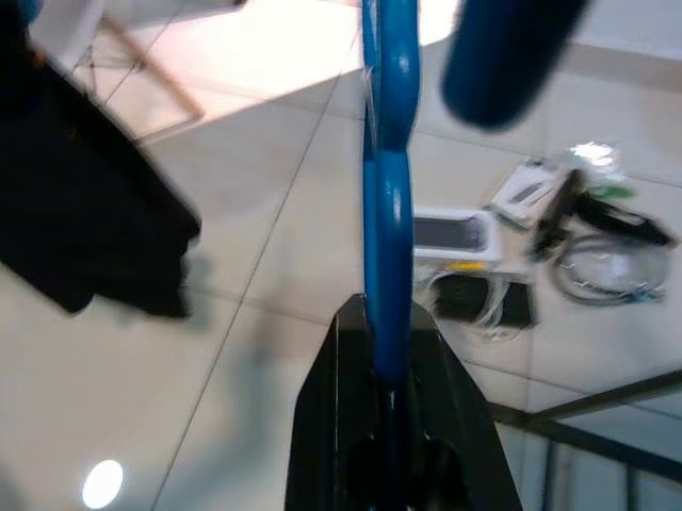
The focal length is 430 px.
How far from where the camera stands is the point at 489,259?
81.9 cm

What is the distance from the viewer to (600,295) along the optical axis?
82.6cm

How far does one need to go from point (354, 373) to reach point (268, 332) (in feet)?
2.563

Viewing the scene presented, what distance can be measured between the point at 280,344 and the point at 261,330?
0.157ft

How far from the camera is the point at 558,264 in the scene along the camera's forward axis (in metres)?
0.859

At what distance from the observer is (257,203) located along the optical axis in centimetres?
93.9

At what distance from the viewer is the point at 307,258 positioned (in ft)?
2.865

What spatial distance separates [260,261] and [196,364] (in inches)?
8.99

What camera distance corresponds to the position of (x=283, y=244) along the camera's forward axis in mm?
890

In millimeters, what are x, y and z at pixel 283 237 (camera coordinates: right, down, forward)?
(-125, -22, 897)

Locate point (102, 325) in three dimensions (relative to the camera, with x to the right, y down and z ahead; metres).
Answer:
(-0.470, 0.149, 0.839)

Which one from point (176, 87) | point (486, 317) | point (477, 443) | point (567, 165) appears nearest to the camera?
point (477, 443)

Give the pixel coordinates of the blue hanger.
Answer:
[386, 201]

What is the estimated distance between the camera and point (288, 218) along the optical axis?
92.0 cm

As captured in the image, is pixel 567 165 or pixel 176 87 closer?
pixel 567 165

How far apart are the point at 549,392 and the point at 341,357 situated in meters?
0.774

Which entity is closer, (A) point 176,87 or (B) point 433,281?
(B) point 433,281

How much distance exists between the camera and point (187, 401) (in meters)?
0.770
